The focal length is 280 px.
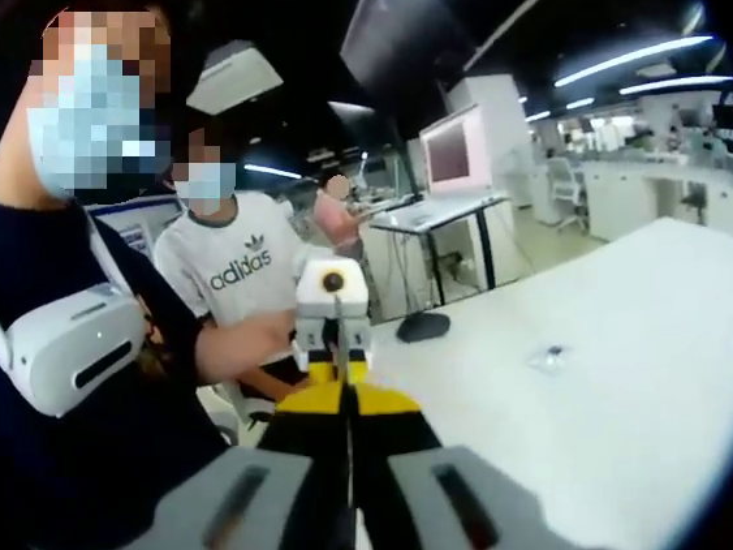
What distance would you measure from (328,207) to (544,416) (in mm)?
2175

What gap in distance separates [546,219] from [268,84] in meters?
3.719

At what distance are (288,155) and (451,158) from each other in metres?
4.476

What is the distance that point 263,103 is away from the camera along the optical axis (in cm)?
292.8

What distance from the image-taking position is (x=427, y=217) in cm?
60.4

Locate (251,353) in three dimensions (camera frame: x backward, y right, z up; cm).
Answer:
(-38.5, -17.6, -12.4)

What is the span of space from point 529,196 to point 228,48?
429.5 centimetres

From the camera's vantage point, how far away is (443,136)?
2.359 ft

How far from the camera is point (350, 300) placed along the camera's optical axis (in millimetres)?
283

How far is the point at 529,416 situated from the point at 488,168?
1.786 feet

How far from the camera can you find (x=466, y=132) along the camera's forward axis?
24.22 inches

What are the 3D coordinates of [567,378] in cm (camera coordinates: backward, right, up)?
(-26.1, 25.9, -13.4)

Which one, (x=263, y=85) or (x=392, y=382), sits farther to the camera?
(x=263, y=85)

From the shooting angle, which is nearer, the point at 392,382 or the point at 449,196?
the point at 392,382

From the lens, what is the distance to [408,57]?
56.4 cm

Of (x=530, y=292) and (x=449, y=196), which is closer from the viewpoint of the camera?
(x=530, y=292)

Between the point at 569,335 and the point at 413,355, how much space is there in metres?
0.263

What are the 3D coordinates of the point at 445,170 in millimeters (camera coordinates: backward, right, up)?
(-753, 242, 311)

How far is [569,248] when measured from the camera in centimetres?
215.9

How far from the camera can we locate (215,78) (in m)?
1.708

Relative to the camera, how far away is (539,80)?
302.1 centimetres

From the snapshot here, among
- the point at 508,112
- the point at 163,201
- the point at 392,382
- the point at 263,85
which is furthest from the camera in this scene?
the point at 163,201

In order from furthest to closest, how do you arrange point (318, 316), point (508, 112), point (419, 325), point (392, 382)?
point (508, 112) → point (419, 325) → point (392, 382) → point (318, 316)
